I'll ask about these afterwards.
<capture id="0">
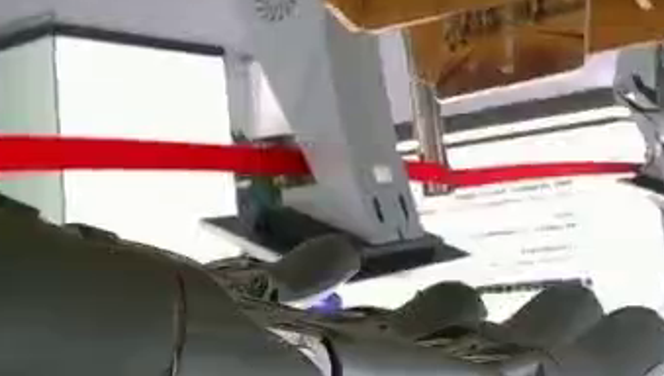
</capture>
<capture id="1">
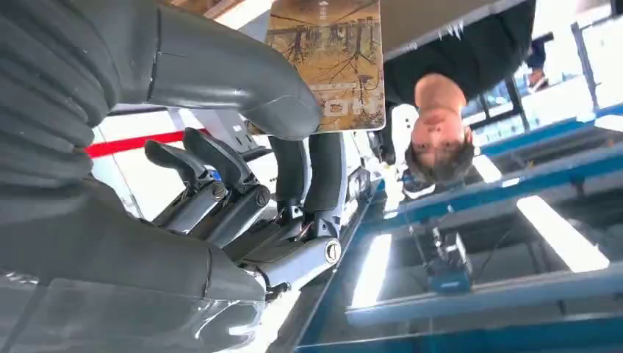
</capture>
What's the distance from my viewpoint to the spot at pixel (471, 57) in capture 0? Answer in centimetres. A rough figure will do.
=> Somewhere near 28 cm.
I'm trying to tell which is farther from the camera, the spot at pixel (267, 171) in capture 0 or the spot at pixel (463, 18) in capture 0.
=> Probably the spot at pixel (267, 171) in capture 0.
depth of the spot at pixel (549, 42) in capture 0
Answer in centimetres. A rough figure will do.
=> 26 cm.
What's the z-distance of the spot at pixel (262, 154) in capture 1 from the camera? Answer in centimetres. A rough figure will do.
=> Depth: 179 cm.
